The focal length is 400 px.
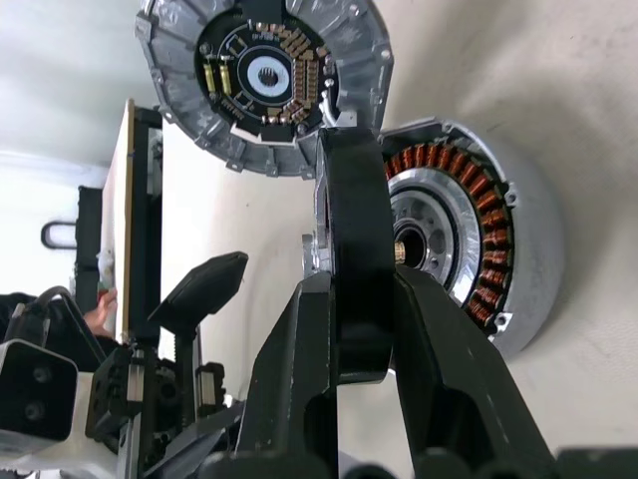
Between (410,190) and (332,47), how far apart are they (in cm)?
5.8

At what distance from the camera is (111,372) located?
0.592 feet

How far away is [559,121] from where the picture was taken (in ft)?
0.413

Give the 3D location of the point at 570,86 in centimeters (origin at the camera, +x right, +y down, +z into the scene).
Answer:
(8.1, -4.9, 12.3)

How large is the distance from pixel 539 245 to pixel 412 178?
51mm

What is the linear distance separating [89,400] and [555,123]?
0.743ft

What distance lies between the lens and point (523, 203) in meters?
0.112

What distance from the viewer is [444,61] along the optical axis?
0.170 meters

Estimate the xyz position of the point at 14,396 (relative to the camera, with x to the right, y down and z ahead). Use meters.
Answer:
(-0.122, 0.064, 0.153)

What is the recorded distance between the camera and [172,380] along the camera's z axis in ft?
0.682

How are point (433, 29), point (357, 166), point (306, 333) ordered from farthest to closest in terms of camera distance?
point (433, 29) > point (357, 166) > point (306, 333)

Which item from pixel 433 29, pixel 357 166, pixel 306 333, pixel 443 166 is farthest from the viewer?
pixel 433 29

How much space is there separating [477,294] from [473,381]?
0.225ft

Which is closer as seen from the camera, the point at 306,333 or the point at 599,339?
the point at 306,333

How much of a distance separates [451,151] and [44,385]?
191 millimetres

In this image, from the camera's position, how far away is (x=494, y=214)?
118 mm

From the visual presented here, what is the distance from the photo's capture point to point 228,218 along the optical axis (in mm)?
379

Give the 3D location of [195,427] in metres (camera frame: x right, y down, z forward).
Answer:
(-0.050, 0.078, 0.159)

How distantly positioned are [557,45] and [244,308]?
0.932 feet

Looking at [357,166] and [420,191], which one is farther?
[420,191]

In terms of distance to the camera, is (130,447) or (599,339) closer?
(599,339)

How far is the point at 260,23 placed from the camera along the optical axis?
0.130 m

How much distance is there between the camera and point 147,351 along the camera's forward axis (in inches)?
7.81
